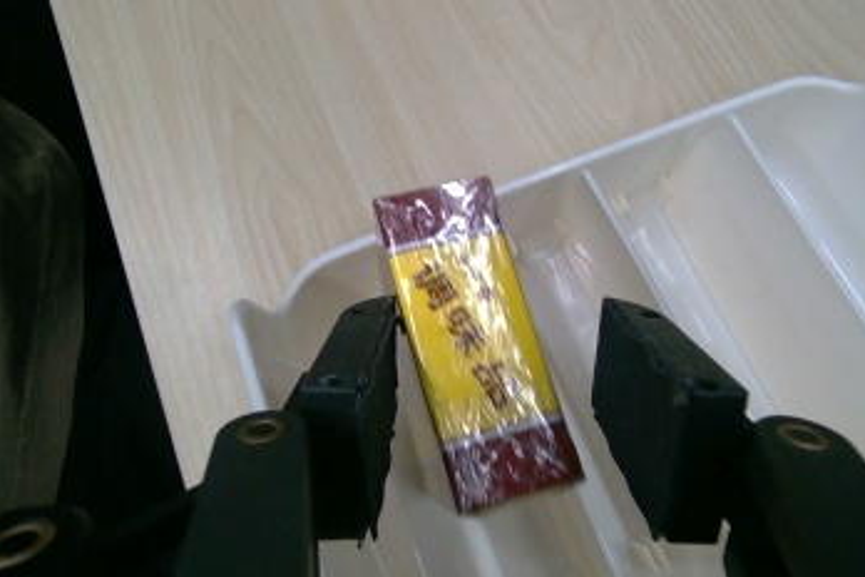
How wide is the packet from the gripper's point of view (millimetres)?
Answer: 22 mm.
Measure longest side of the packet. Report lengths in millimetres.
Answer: 67 mm.
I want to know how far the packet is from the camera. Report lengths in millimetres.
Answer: 114 mm.
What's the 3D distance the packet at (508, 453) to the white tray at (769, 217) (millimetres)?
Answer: 168 mm.
